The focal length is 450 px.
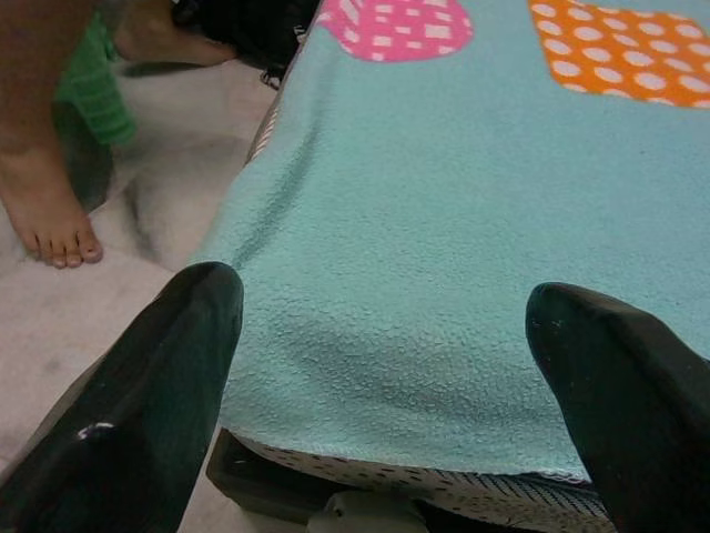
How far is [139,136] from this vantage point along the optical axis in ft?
2.858

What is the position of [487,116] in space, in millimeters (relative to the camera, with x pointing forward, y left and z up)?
(258, -72, 86)

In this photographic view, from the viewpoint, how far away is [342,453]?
0.178 meters

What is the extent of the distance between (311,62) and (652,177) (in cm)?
20.0

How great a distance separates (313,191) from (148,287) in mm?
578

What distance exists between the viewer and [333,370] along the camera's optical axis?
0.570 feet

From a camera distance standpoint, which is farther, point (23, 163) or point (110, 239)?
point (110, 239)

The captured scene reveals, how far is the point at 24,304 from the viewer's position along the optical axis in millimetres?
658

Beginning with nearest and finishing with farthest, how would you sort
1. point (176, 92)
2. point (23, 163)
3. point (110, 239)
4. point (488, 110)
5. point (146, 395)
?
point (146, 395)
point (488, 110)
point (23, 163)
point (110, 239)
point (176, 92)

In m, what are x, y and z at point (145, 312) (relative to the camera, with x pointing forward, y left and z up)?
(0.076, 0.036, -0.008)

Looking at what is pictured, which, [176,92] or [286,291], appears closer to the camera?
[286,291]

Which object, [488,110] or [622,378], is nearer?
[622,378]

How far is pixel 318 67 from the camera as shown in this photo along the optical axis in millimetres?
267

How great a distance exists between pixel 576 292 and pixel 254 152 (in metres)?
0.178

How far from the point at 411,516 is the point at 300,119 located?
0.226 meters

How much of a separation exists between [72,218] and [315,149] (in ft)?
2.087

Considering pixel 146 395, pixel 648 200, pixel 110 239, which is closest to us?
pixel 146 395

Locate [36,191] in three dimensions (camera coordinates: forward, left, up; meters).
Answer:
(0.663, 0.479, 0.111)

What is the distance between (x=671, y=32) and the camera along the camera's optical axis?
0.347m

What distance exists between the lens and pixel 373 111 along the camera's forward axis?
0.824 feet

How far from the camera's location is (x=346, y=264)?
0.616 ft

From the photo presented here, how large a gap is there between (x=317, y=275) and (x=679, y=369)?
13.5cm

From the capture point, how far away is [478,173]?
228 millimetres
